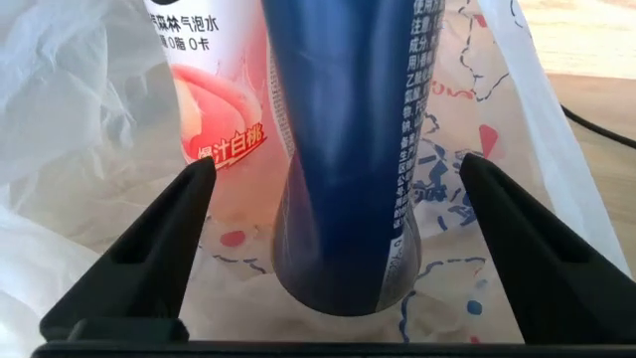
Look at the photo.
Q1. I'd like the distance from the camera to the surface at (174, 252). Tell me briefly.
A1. Estimated at 0.085 m.

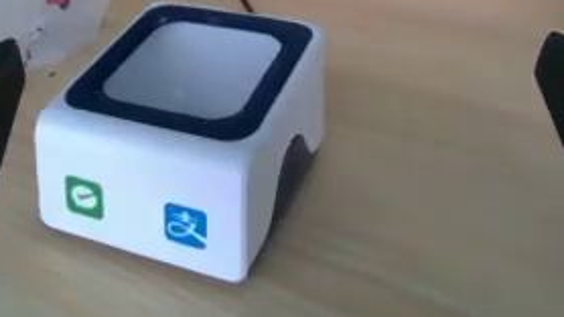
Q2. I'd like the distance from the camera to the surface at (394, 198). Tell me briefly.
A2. Estimated at 0.328 m.

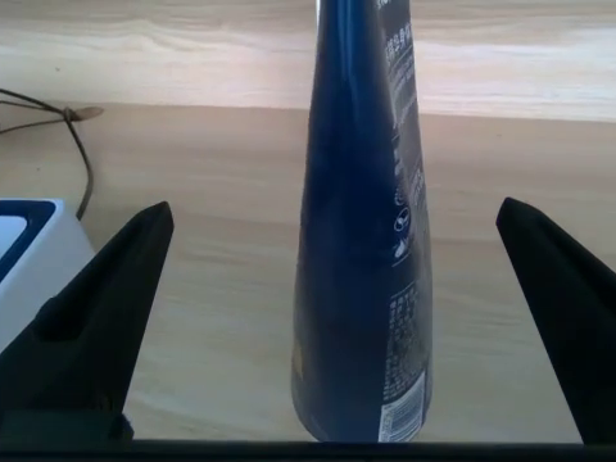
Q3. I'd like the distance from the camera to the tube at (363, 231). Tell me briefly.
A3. Estimated at 0.092 m.

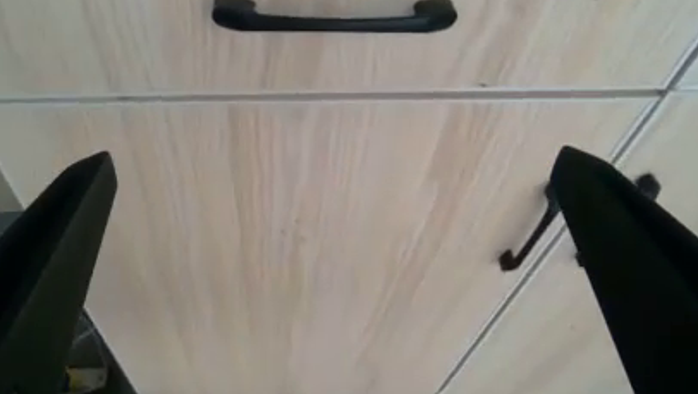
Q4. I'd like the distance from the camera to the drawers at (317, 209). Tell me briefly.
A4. Estimated at 0.519 m.

